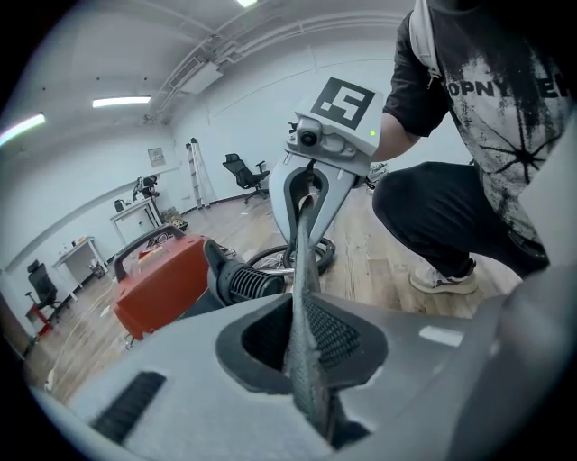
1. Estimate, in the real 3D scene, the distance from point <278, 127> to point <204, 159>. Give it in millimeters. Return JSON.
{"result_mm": 2252}
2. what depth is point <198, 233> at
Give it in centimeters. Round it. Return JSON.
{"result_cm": 163}
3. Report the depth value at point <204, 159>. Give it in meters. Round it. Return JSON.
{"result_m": 3.06}
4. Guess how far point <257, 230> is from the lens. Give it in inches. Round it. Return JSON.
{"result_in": 51}
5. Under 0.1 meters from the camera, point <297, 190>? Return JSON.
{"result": false}
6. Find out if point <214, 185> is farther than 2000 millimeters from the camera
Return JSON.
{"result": true}
